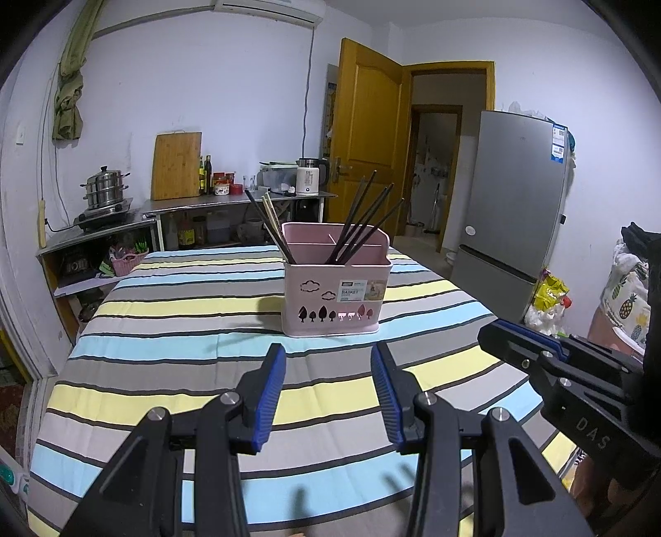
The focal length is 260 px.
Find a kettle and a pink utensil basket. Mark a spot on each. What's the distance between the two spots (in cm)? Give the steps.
Kettle: pixel (310, 178), depth ~ 144.5 cm
Pink utensil basket: pixel (326, 299), depth ~ 33.7 cm
Offset in the image plane ~ 66.7 cm
Depth offset = 144.5 - 33.7 = 110.8 cm
Total distance = sqrt(offset in the image plane**2 + depth offset**2) = sqrt(66.7**2 + 110.8**2) = 129.3 cm
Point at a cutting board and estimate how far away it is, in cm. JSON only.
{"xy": [175, 172], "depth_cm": 127.2}
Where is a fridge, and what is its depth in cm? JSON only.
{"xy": [515, 217], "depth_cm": 92.9}
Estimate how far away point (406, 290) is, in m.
0.50
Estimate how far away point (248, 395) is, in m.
0.08
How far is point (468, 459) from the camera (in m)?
0.18
